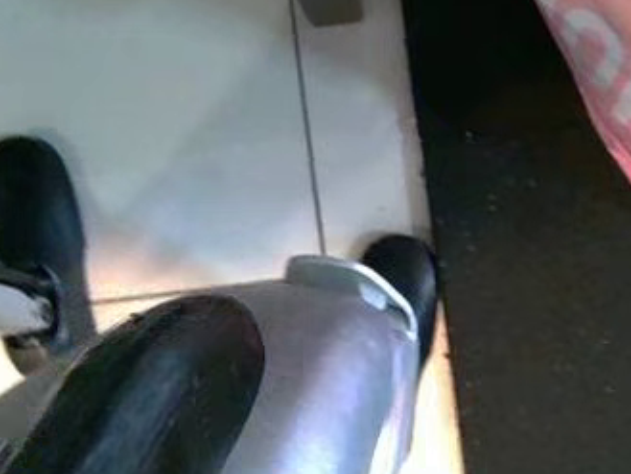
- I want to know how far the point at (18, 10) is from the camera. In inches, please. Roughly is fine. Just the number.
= 25
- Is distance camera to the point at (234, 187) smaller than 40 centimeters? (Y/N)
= N
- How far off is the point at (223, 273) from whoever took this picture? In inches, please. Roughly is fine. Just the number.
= 25
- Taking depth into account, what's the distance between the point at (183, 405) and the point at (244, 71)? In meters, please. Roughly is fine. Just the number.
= 0.57
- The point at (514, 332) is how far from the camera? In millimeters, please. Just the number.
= 588
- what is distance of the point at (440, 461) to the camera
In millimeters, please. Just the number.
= 625
